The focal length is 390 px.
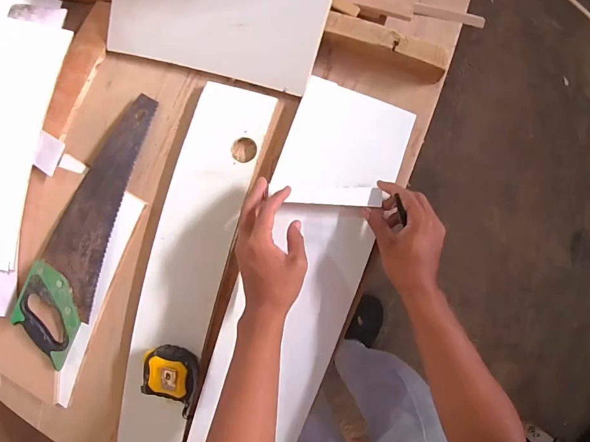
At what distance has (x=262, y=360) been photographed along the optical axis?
0.430m

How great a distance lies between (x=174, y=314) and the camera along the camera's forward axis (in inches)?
21.33

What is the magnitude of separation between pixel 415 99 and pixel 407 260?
0.253 meters

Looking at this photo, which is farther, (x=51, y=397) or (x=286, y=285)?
(x=51, y=397)

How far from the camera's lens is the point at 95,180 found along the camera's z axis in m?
0.541

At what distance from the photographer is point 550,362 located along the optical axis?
1.215m

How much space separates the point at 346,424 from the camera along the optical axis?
4.184 feet

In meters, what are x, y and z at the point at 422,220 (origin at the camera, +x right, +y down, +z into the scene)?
(0.156, 0.000, 0.463)

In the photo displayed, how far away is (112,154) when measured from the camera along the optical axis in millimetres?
545

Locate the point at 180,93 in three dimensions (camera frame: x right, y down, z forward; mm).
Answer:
(-179, -198, 572)

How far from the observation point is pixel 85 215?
537 millimetres

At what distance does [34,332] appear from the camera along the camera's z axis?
498mm

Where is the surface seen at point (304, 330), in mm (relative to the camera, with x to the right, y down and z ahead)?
(12, 153, 533)

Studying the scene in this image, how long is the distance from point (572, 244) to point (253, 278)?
4.459ft

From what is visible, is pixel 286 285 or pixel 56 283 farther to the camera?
pixel 56 283

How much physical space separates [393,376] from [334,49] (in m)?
0.650

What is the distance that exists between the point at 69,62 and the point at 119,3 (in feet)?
0.443

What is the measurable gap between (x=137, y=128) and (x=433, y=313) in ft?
1.612

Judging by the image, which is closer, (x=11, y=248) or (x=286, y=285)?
(x=286, y=285)

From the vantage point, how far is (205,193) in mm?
562

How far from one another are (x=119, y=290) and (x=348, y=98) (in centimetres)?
44.9
